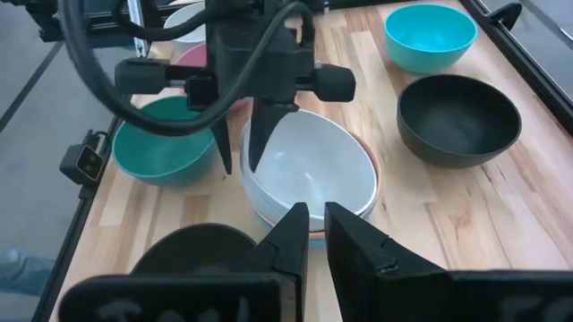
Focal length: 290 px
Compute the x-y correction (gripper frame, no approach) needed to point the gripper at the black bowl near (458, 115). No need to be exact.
The sideways and vertical offset from the gripper's axis to the black bowl near (458, 115) is 25 cm right and 3 cm down.
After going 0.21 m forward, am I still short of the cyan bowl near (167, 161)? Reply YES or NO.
YES
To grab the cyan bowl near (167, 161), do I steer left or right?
To reach the cyan bowl near (167, 161), the hand has to go left.
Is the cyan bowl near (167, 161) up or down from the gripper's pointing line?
For pointing at the cyan bowl near (167, 161), the required vertical shift in the tool frame is down.
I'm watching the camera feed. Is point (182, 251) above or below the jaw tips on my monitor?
In the shot, point (182, 251) is below the jaw tips.
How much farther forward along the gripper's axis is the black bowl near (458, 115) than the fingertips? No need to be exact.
The approach-axis offset between the TCP and the black bowl near (458, 115) is 34 cm.
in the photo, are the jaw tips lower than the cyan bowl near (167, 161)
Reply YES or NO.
YES.
